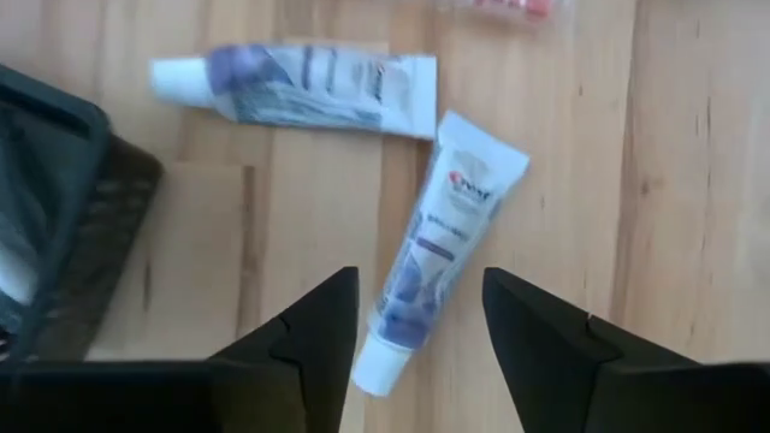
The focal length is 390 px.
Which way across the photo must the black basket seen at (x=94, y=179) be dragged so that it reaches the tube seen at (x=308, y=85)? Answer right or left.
Right
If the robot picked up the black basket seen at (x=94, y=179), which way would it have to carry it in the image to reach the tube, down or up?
Up
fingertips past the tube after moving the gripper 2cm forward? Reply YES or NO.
NO
